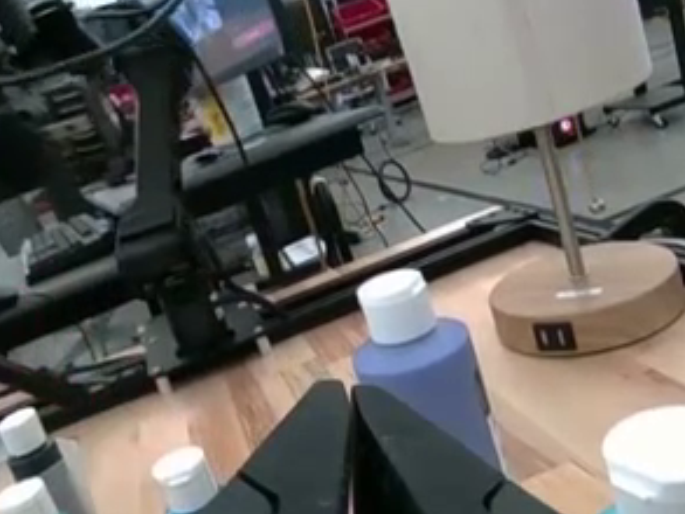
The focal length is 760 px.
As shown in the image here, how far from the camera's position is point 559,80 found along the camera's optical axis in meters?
0.50

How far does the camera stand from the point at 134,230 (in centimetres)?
73.3

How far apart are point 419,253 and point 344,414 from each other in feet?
2.51

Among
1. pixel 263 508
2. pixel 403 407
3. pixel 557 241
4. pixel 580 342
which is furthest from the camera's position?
pixel 557 241

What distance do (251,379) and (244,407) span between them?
5.6 cm

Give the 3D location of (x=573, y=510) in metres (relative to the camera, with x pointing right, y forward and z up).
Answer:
(0.122, 0.408, -0.135)

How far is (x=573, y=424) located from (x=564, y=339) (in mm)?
93

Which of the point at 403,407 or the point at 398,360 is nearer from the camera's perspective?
the point at 403,407

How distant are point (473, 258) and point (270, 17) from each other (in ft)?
1.38

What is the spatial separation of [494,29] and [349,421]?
1.480 ft

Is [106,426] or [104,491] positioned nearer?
[104,491]

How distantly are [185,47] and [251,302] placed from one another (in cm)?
29.0

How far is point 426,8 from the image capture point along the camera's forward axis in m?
0.52

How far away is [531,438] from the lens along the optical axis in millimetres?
483

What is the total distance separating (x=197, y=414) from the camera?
0.67 m

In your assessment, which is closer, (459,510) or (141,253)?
(459,510)

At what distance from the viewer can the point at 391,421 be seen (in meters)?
0.09

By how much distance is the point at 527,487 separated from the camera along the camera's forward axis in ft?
1.44

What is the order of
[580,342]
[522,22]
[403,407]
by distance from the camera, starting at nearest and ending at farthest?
[403,407] → [522,22] → [580,342]

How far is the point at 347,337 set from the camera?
0.73 metres

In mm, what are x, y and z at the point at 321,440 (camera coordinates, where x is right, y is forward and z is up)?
(-2, 82, -20)

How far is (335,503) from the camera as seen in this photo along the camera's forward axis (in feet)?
0.23

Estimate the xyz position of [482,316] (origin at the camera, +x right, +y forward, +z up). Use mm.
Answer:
(122, 680, -53)
